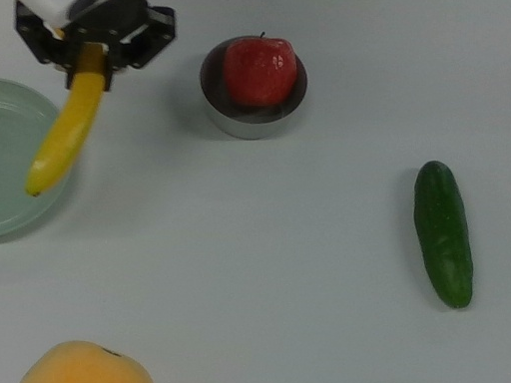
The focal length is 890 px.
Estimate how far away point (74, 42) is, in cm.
74.3
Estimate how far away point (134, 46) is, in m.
0.784
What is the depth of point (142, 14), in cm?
72.4
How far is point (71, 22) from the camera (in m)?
0.727
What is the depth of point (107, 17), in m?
0.683
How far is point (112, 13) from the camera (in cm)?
68.1
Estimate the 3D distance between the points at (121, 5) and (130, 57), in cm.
11.3
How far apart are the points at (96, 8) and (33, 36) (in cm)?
8.9
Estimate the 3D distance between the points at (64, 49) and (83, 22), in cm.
6.9
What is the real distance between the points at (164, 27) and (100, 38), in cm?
5.5
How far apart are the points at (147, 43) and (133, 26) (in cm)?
3.1
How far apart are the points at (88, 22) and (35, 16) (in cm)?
6.3
